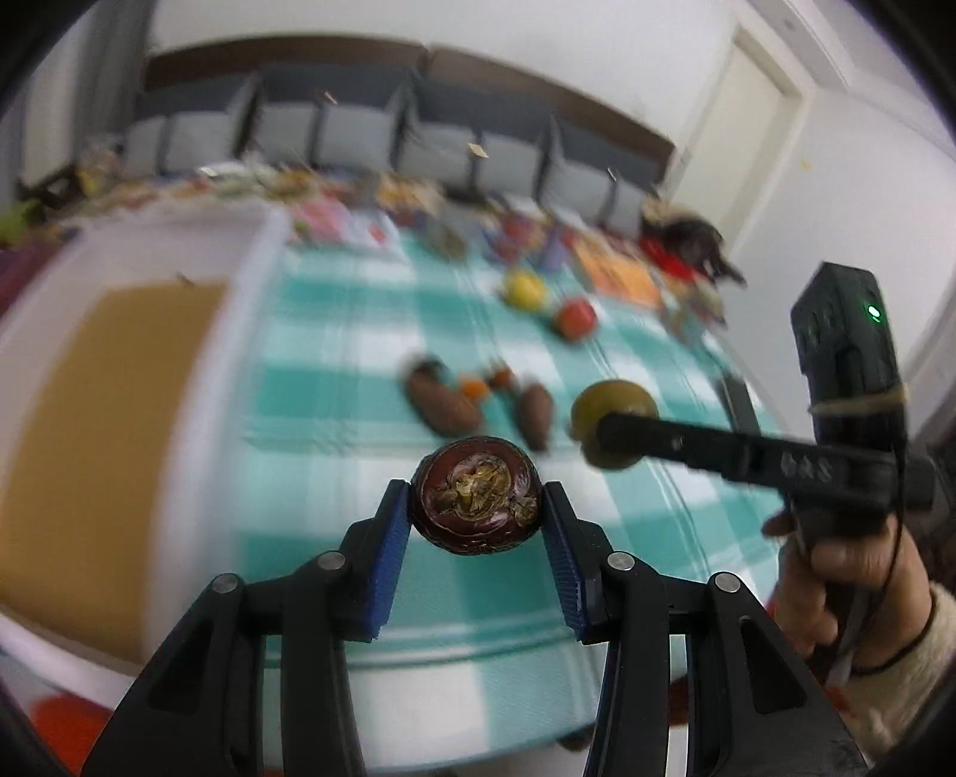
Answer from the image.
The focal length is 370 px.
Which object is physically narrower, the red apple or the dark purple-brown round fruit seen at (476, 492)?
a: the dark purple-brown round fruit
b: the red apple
a: the dark purple-brown round fruit
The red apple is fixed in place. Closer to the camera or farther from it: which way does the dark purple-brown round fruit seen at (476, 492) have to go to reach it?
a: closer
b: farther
b: farther
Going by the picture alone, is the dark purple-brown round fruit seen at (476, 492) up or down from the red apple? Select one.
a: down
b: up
a: down
